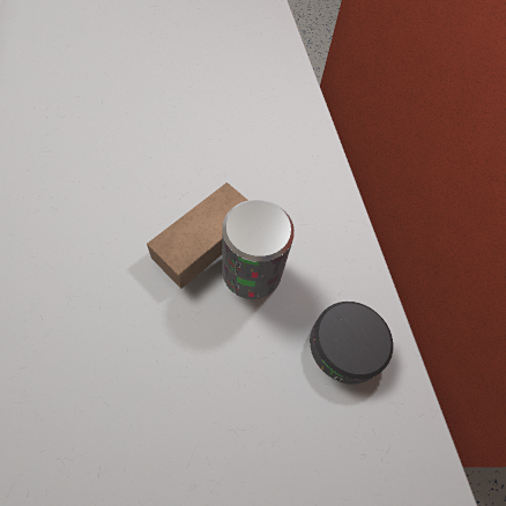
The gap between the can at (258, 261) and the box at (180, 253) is 0.7 centimetres.
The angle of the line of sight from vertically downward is 28°.
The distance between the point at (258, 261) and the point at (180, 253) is 11.4 centimetres.
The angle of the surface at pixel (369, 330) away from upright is 90°.
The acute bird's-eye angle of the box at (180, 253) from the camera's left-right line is 46°.
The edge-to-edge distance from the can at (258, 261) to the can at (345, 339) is 6.0 centimetres.
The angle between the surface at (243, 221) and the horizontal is 0°.
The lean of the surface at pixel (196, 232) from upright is 90°.
